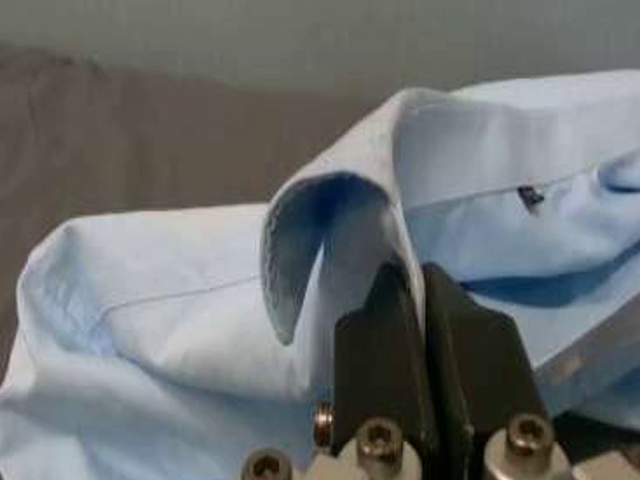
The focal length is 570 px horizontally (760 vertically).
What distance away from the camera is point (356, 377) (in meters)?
0.106

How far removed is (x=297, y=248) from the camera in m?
0.158

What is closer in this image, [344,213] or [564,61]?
[344,213]

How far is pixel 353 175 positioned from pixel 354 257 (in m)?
0.021

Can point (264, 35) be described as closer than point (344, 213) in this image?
No

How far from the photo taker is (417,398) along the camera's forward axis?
0.101 meters

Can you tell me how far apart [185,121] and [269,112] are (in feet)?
0.252

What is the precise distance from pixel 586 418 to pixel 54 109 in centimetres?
48.7

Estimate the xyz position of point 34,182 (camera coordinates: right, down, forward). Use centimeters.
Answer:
(-22.0, -3.2, 45.5)

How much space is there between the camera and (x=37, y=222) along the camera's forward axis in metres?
0.419

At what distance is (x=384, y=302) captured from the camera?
0.405ft

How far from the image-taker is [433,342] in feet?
0.384

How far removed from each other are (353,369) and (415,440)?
1.9cm

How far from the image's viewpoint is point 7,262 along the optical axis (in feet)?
1.266

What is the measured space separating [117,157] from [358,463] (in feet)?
1.440

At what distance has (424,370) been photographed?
4.23 inches

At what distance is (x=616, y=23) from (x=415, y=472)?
1.909ft

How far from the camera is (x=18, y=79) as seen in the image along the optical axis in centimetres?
58.4

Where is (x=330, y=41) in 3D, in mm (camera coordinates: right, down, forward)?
(12, -155, 607)

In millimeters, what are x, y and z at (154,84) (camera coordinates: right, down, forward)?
(-165, -116, 592)
